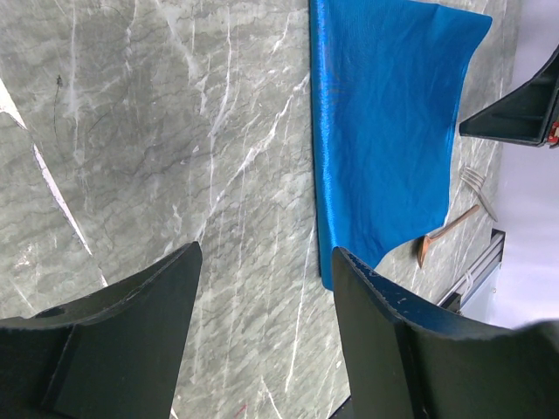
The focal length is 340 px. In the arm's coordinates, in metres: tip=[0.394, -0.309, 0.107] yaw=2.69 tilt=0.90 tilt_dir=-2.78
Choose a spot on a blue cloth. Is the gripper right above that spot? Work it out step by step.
Blue cloth: pixel (390, 58)
Going straight down, the gripper lands at: (176, 209)
Error right in the image ~ 0.203 m
Error up in the image ~ 0.108 m
Image right, in the arm's axes = (cos(yaw), sin(yaw)) = (cos(2.69), sin(2.69)) = (-0.900, 0.436)
Image up, in the arm's axes = (-sin(yaw), cos(yaw)) = (-0.436, -0.900)
Move = error right * image right + error up * image up = 0.203 * (-0.900, 0.436) + 0.108 * (-0.436, -0.900) = (-0.230, -0.009) m
Goal = tip + move = (0.394, -0.309) + (-0.230, -0.009) = (0.164, -0.318) m
Length of the move = sqrt((-0.230)**2 + (-0.009)**2) = 0.230 m
Lined up (within 0.02 m)? 0.230 >= 0.02, so no
